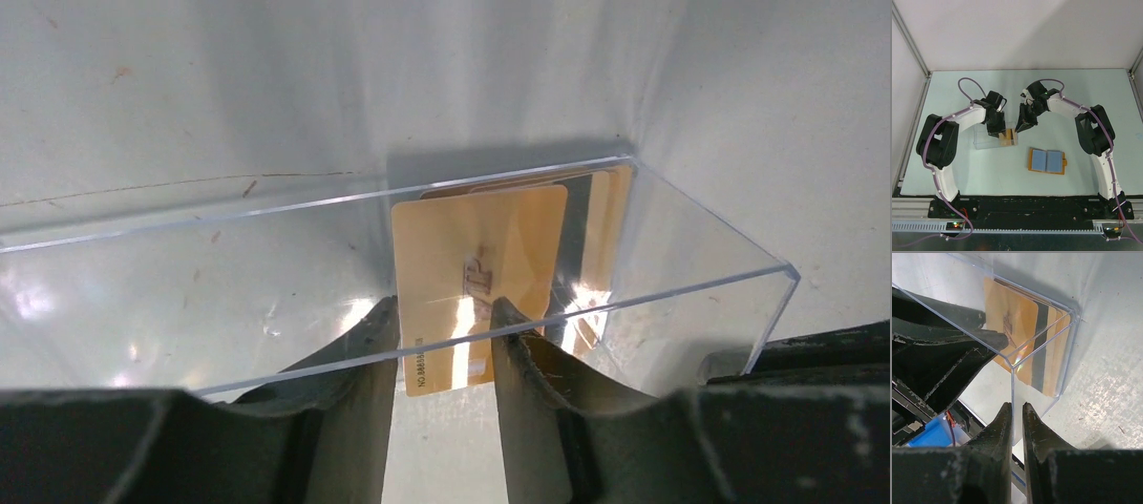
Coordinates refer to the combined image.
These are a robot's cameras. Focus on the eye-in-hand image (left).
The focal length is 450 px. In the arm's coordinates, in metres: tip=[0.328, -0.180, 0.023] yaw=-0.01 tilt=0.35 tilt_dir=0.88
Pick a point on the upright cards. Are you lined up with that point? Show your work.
Upright cards: pixel (477, 246)
Where the gripper would land: (437, 293)
Gap right in the image ≈ 0.014 m
Gap up in the image ≈ 0.017 m
Image right, in the arm's axes = (cos(yaw), sin(yaw)) = (cos(-0.01), sin(-0.01)) = (1.000, -0.010)
Image up, in the arm's axes = (-sin(yaw), cos(yaw)) = (0.010, 1.000)
Move = gap right * image right + gap up * image up = 0.014 * (1.000, -0.010) + 0.017 * (0.010, 1.000) = (0.014, 0.017) m
Goal = tip + move = (0.328, -0.180) + (0.014, 0.017) = (0.342, -0.163) m
Distance to move = sqrt(0.014^2 + 0.017^2) = 0.022 m
Lined up (within 0.02 m)? 0.022 >= 0.02, so no
